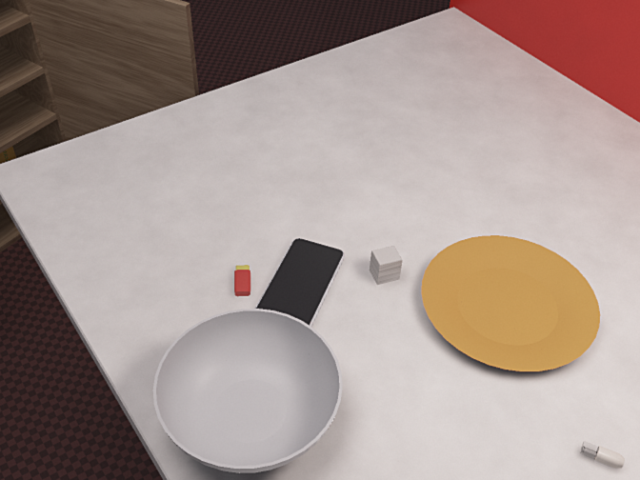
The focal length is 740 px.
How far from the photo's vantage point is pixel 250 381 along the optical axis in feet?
2.67

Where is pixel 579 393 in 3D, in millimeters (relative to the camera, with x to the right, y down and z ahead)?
(286, 170, 819)

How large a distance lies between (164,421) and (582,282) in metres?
0.53

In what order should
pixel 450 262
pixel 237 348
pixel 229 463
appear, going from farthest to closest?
pixel 450 262
pixel 237 348
pixel 229 463

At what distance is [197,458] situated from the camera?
0.69 m

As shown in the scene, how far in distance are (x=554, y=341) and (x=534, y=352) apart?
0.108ft

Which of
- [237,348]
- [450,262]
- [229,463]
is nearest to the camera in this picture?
[229,463]

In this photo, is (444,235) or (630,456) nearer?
(630,456)

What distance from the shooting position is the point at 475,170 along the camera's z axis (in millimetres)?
1085

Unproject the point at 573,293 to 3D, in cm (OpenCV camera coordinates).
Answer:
(31.0, 6.6, 90.6)

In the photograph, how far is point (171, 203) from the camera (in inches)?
39.99

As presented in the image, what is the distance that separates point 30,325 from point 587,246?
127.6cm

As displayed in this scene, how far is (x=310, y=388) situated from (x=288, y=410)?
33 millimetres

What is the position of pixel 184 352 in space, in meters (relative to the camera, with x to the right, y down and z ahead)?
(-0.145, 0.121, 0.795)

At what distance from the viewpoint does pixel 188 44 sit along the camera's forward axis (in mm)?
1489

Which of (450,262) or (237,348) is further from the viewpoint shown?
(450,262)

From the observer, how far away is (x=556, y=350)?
846 mm

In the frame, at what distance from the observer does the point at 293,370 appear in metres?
0.81

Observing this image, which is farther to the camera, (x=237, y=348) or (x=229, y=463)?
(x=237, y=348)

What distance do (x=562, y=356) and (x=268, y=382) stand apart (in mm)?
331

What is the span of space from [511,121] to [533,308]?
0.39 metres

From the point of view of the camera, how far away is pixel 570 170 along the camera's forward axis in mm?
1092

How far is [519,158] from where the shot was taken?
3.632ft
